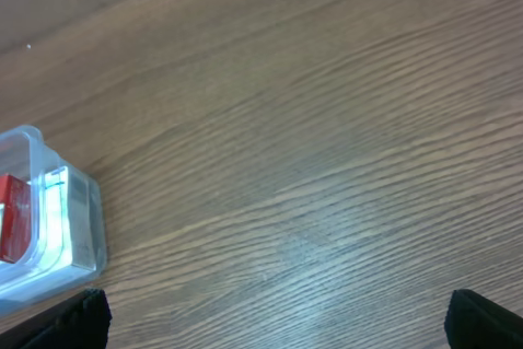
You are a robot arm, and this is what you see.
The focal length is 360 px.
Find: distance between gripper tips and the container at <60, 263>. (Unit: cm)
Something like 28.8 centimetres.
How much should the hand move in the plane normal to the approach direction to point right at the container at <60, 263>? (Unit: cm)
The gripper should go 18.8 centimetres left and 12.5 centimetres down.
